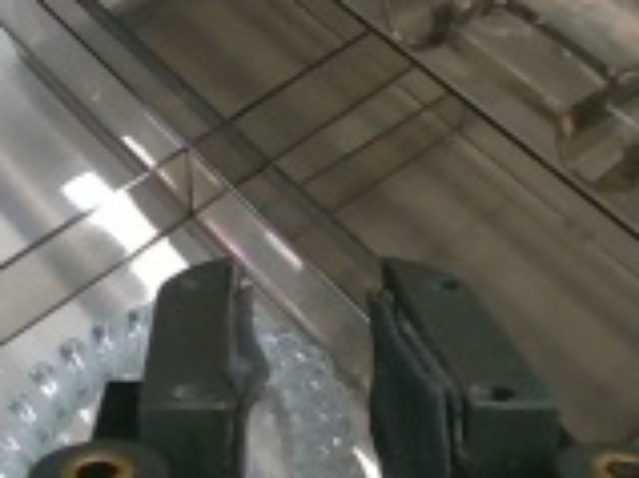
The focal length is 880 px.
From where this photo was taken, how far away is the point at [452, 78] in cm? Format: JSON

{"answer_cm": 11}

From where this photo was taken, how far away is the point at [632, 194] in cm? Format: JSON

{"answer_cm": 10}

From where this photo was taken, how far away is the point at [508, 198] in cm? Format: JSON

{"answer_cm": 20}

